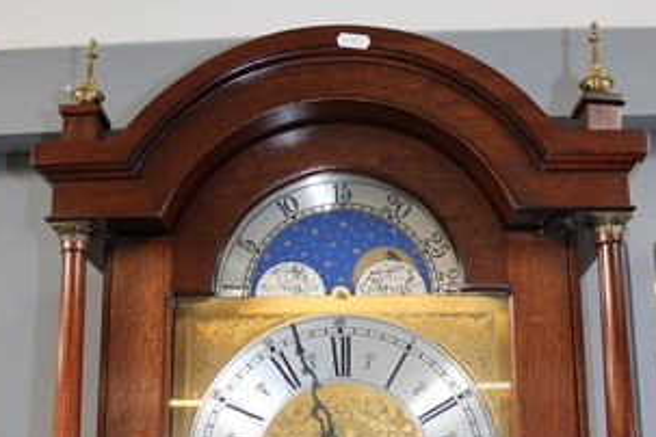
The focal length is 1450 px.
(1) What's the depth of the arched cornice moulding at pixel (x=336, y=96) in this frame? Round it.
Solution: About 115 centimeters.
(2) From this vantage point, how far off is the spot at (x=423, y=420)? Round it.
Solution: About 114 centimeters.
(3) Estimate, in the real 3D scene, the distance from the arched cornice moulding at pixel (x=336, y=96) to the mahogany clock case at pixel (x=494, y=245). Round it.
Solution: About 17 centimeters.
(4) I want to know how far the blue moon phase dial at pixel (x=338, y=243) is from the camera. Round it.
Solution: About 117 centimeters.
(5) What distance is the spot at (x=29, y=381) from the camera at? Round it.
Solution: About 143 centimeters.
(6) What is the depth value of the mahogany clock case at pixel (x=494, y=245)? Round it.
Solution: About 115 centimeters.
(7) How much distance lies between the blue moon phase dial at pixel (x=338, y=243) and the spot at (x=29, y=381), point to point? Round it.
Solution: About 41 centimeters.
